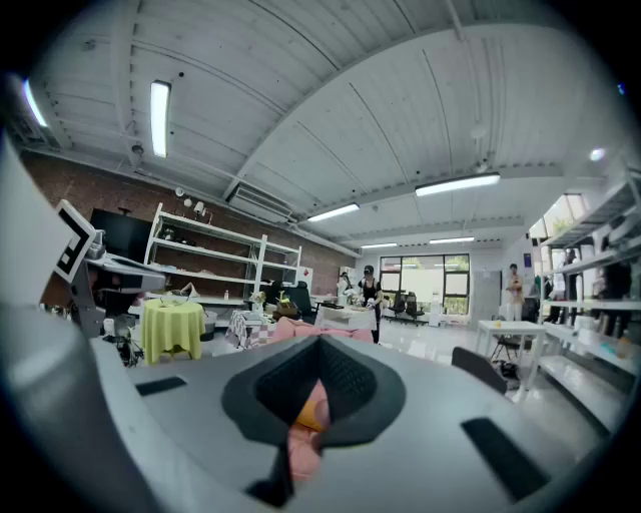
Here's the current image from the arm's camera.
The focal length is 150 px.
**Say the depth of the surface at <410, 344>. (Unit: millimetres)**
2767

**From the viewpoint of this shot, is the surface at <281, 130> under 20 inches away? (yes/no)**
no

